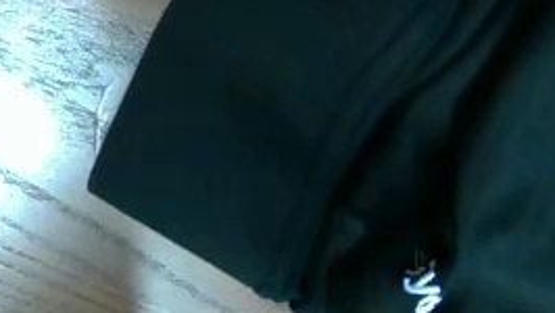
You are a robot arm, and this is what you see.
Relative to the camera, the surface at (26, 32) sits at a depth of 7.5 inches.
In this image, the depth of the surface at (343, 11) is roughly 7.8 inches.
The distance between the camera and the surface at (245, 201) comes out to 8.6 inches.
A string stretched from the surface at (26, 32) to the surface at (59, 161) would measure 1.6 inches.
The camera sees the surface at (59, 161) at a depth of 8.1 inches.
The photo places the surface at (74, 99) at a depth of 7.9 inches.
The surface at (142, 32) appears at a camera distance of 7.7 inches.
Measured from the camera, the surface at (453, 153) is 8.0 inches away.
